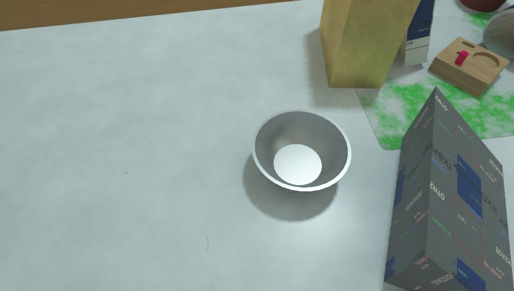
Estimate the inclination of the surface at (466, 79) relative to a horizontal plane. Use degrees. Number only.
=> 90
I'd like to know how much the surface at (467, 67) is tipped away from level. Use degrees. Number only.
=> 0
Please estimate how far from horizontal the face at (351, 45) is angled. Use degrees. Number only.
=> 90
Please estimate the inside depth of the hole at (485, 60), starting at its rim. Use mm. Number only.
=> 5
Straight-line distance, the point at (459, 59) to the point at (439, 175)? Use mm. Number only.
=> 217
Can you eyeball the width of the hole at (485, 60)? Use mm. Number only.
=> 31
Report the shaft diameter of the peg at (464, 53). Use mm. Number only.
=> 9
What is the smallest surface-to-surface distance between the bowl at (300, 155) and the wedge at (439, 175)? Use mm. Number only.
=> 52
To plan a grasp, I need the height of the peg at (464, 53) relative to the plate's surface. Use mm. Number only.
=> 15
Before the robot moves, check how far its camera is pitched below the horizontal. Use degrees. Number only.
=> 55
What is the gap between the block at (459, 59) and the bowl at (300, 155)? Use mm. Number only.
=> 185
